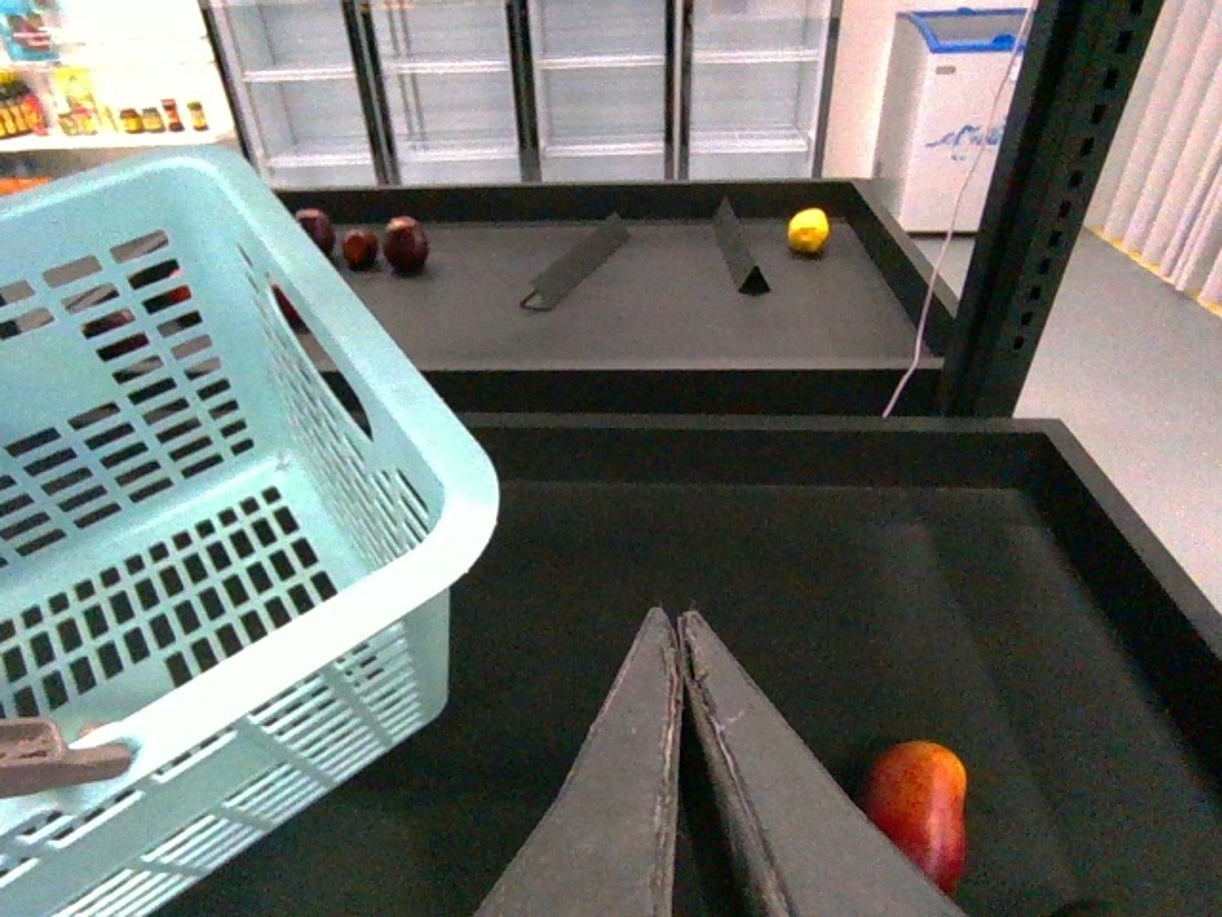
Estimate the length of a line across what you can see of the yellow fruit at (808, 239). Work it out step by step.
Physical size ≈ 8.1 cm
Edge pixels: (808, 209), (808, 256)
Size in pixels = 256 - 209 = 47 px
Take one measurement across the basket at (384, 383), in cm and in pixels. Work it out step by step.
Physical size ≈ 29.6 cm
Edge pixels: (250, 165), (250, 845)
Size in pixels = 845 - 165 = 680 px
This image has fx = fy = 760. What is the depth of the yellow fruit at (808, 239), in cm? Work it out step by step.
Distance from the camera = focal length * physical size / size in pixels = 760 * 8.1 / 47 = 131.0 cm
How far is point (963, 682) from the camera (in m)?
0.587
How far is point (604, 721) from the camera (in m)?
0.076
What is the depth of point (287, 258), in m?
0.296
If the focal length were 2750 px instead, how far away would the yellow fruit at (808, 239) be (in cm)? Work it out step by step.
Distance from the camera = focal length * physical size / size in pixels = 2750 * 8.1 / 47 = 473.9 cm
